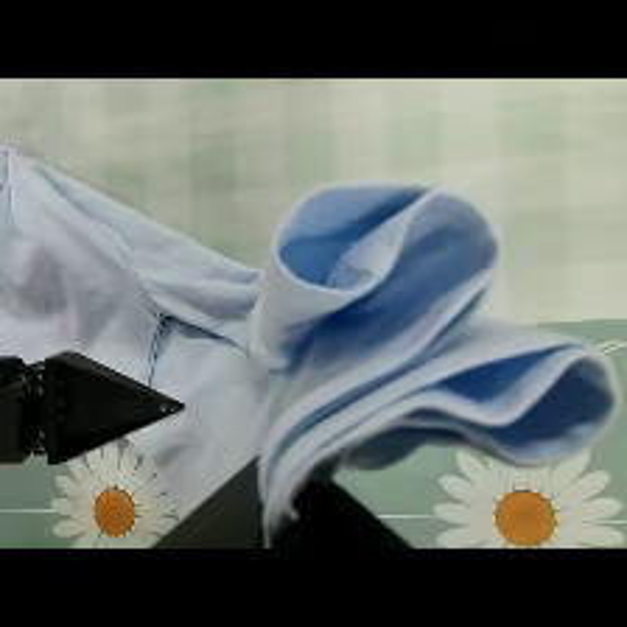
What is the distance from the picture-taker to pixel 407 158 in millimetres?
482

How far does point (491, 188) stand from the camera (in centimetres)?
46.5

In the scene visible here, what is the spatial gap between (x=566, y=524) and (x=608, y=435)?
0.222 ft

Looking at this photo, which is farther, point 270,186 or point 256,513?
point 270,186

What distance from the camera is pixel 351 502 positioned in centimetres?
15.7

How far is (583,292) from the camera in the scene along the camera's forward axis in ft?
1.457

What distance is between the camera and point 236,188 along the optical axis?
519 millimetres

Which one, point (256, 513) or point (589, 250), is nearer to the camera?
point (256, 513)

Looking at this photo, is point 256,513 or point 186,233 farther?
point 186,233

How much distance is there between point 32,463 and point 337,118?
384mm

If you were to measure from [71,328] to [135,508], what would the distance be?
0.521 ft

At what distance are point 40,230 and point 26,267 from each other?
0.108 ft

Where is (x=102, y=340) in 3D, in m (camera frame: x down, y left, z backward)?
(-0.007, 0.141, -0.531)

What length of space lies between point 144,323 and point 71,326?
0.222 feet

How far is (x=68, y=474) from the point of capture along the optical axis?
1.795ft

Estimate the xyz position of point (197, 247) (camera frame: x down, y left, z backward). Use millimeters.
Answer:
(-82, 61, -519)

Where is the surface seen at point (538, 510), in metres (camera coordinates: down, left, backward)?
(0.113, -0.185, -0.446)

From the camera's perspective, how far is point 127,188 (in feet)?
1.790

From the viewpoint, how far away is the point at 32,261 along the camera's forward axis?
1.772 ft

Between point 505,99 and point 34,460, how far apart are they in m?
0.474

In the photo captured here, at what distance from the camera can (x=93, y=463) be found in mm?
540
